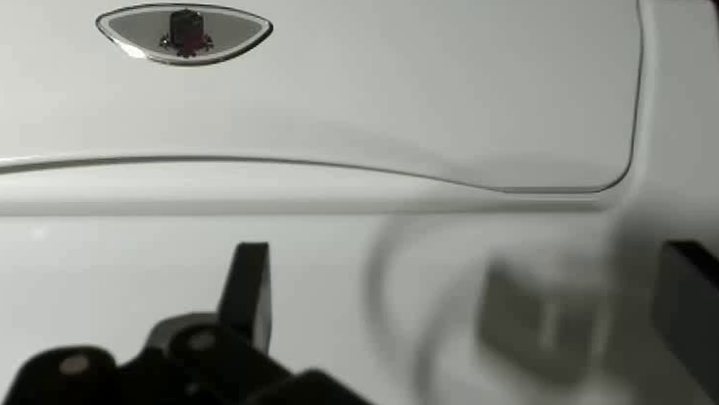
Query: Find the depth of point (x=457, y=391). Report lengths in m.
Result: 0.431
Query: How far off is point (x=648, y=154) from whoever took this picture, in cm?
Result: 45.4
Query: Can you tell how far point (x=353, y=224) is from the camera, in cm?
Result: 40.3
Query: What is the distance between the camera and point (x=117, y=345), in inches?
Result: 15.0
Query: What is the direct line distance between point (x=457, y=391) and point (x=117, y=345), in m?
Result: 0.197
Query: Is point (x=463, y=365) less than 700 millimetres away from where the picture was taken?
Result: Yes.
